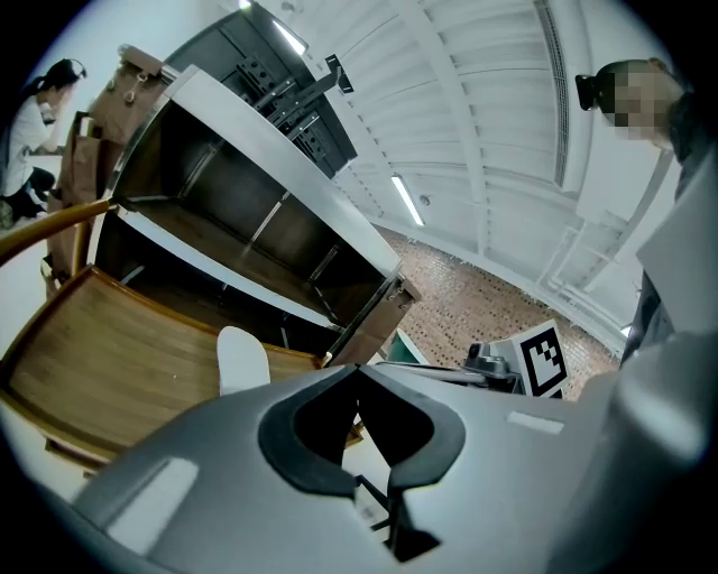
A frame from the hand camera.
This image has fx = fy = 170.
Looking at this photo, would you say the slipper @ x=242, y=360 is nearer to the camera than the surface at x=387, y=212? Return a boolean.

true

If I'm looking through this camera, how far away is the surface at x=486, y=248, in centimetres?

277.0 cm

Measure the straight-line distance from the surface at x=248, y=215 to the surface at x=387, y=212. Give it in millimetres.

4796 mm

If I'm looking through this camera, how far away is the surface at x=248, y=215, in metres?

0.617 m

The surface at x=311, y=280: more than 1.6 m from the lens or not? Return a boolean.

false

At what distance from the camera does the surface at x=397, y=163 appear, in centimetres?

280.8 cm

